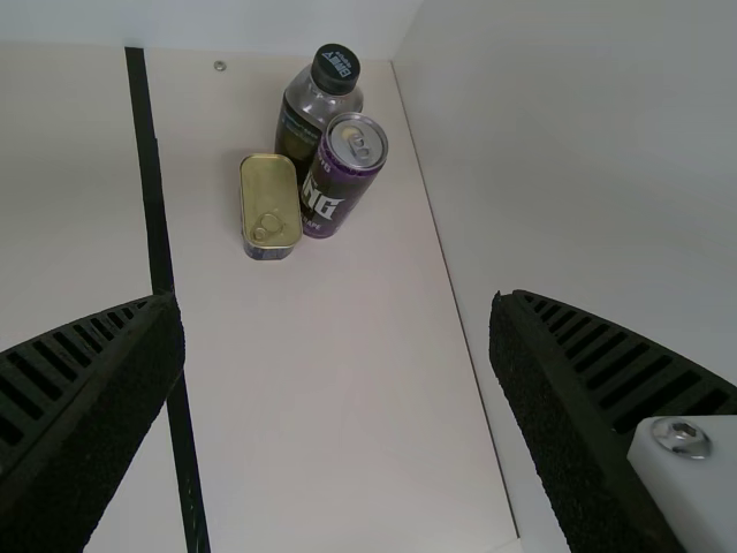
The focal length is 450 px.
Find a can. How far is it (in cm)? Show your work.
Pixel: (349, 160)
Edge pixels: (312, 163), (366, 190)
Size in the image = sqrt((366 - 312)^2 + (190 - 163)^2) = 60 px
True size: about 5.2 cm
Depth = focal length * true size / size in the image = 450 * 5.2 / 60 = 39.0 cm
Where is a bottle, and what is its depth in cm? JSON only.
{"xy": [324, 91], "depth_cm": 38.3}
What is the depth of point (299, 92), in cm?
39.5
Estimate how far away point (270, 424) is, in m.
0.43
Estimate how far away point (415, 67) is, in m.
0.56
